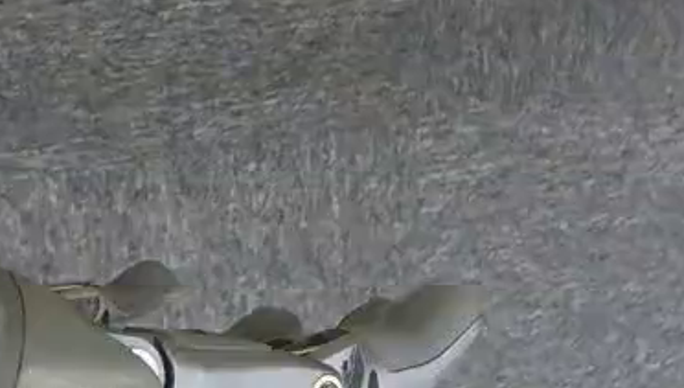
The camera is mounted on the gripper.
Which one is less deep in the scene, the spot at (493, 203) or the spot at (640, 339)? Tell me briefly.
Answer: The spot at (493, 203) is nearer.
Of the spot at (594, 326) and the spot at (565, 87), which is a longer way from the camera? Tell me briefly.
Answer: The spot at (594, 326) sits farther back.
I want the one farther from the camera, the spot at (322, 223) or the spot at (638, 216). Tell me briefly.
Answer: Probably the spot at (638, 216).
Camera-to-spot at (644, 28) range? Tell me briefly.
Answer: Close to 104.4 centimeters.
